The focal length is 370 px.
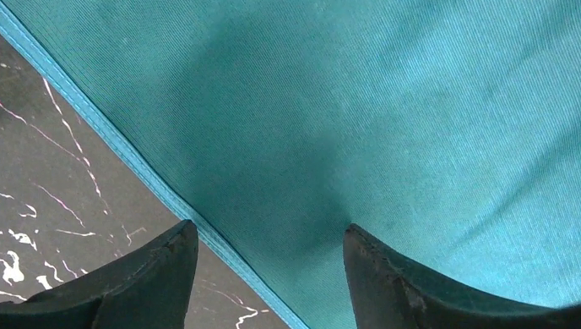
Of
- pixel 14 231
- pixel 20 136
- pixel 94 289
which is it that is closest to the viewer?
pixel 94 289

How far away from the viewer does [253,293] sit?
6.72 inches

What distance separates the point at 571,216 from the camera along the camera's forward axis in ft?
0.478

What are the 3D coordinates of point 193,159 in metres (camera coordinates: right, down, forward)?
(-0.036, -0.002, 0.136)

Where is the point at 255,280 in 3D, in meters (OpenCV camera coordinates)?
(-0.016, 0.053, 0.165)

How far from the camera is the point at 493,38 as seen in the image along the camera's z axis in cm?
11.4

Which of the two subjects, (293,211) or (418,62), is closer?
(418,62)

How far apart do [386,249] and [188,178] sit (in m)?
0.077

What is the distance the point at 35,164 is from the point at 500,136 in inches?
6.83

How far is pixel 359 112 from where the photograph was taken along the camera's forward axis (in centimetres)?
12.6

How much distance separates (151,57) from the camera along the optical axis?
0.118 m

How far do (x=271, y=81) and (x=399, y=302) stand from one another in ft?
0.252

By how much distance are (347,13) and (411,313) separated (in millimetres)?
84

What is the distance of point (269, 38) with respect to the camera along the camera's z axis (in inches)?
4.52

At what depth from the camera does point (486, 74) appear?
0.392 ft

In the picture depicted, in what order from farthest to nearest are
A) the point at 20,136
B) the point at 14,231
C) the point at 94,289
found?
the point at 14,231 → the point at 20,136 → the point at 94,289

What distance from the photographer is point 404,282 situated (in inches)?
3.32

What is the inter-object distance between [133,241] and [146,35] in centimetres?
8.9

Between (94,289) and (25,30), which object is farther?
(25,30)

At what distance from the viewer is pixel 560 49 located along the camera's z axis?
116 millimetres

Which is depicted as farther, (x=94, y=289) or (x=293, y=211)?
(x=293, y=211)

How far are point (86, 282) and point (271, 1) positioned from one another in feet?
0.297

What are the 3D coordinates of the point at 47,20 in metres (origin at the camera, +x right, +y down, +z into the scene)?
(-0.076, -0.045, 0.112)
